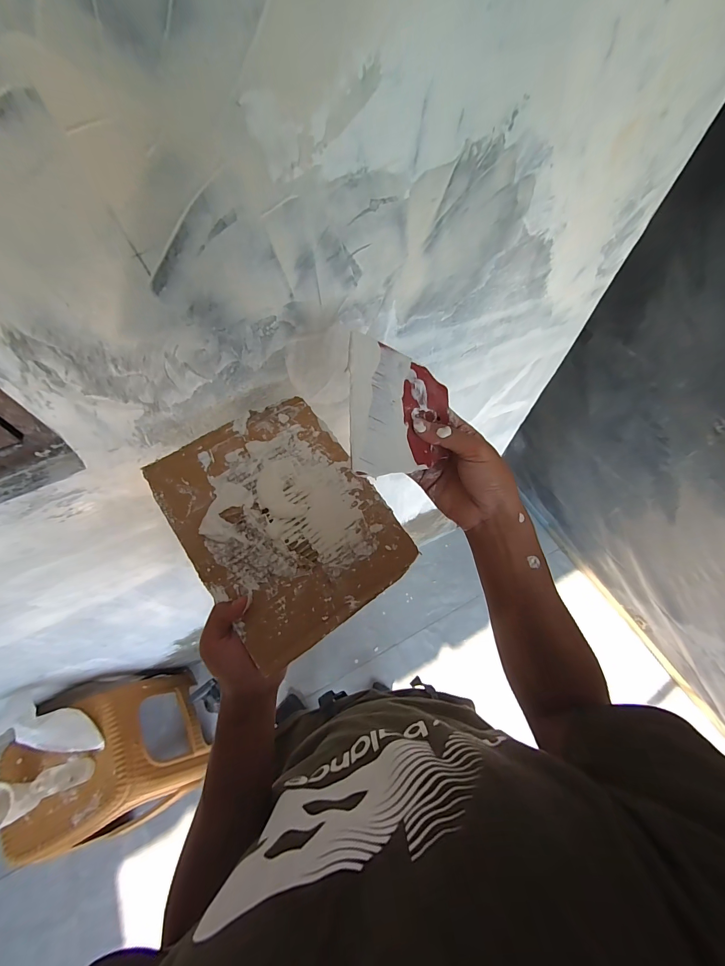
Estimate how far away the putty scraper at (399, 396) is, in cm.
31.6
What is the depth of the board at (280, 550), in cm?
36.4
